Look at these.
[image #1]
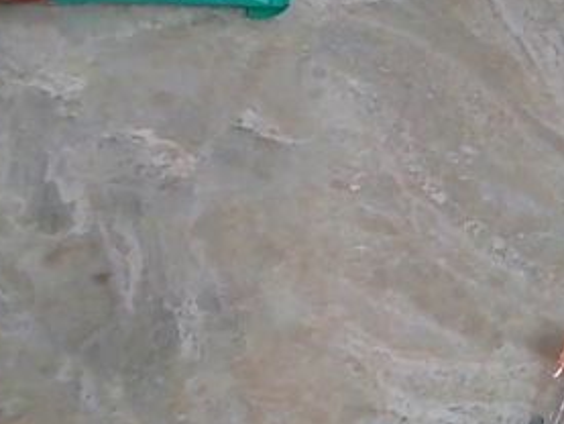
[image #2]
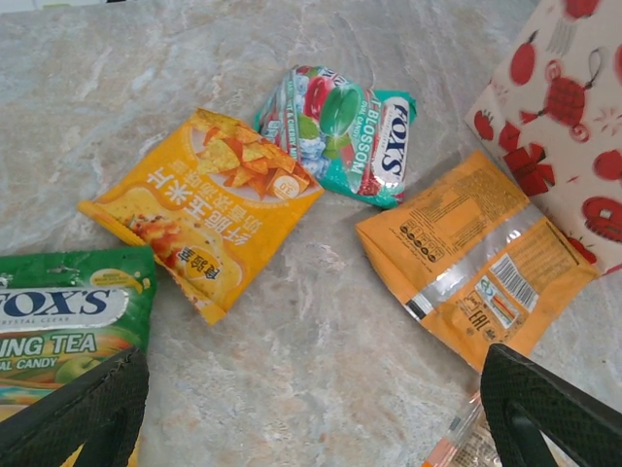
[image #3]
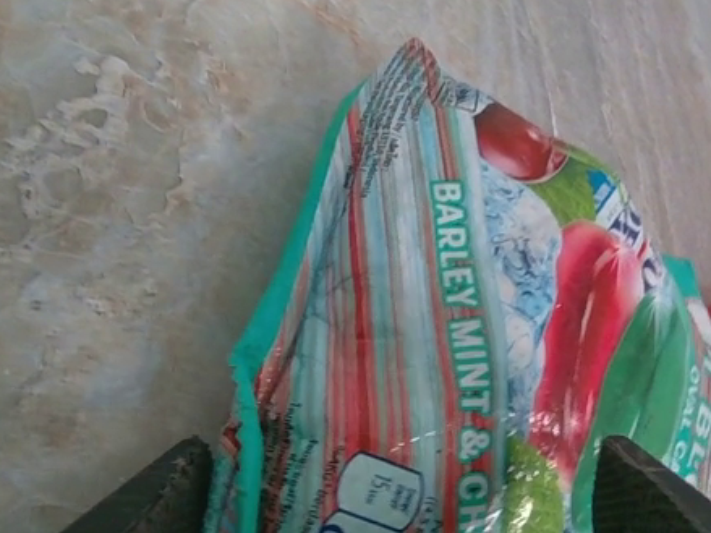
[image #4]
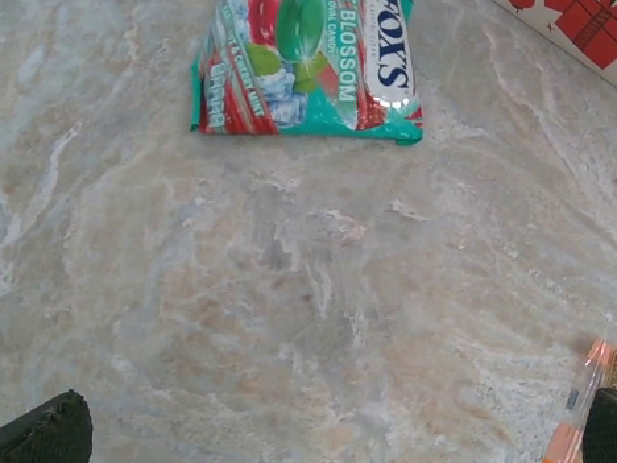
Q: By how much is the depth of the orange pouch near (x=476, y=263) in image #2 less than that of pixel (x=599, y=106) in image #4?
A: 4.8 cm
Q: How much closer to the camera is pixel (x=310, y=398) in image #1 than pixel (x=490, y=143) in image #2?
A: 14.4 cm
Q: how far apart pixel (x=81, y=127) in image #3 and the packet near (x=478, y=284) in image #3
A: ~6.9 cm
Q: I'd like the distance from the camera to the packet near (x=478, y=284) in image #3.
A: ~10.2 cm
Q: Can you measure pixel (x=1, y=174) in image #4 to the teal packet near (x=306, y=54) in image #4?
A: ~20.0 cm
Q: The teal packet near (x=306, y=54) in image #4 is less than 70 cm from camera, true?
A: yes
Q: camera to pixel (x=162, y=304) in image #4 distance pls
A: ~27.7 cm
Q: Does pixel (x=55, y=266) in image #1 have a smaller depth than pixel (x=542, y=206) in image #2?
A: yes
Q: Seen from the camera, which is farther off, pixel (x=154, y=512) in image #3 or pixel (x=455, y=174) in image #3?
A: pixel (x=455, y=174) in image #3
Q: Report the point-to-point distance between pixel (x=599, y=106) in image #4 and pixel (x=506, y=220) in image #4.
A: ~12.1 cm
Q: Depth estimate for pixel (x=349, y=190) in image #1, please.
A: ~28.1 cm
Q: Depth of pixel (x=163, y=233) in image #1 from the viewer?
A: ~26.3 cm
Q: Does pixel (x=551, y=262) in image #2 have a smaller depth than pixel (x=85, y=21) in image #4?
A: yes
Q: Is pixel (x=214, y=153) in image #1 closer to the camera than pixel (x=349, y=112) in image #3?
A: no
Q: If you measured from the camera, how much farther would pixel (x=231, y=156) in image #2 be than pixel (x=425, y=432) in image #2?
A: ~4.3 cm
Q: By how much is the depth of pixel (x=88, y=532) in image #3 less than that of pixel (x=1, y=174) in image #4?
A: 25.3 cm
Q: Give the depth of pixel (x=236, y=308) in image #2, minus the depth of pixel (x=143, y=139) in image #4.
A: -5.6 cm
